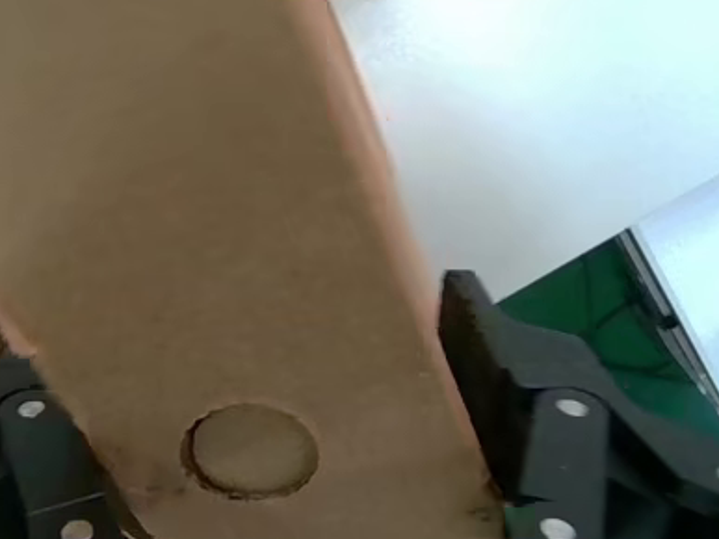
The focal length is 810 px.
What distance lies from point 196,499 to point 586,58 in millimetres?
314

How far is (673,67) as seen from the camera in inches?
15.54

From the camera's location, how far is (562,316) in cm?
131.0

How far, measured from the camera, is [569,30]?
372 millimetres

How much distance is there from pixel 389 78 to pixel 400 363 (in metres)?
0.267

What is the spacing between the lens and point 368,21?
1.144 ft

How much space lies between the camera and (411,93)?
37.2cm

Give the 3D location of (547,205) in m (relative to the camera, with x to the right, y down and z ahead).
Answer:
(0.091, -0.032, 0.422)

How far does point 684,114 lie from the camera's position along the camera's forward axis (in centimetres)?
41.1

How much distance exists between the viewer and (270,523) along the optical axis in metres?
0.128

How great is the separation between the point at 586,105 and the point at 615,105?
15 millimetres

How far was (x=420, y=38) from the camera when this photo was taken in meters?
0.358

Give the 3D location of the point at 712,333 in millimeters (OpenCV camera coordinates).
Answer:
(384, 72, 968)

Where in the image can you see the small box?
(140, 194)

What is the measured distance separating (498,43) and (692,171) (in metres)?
0.130
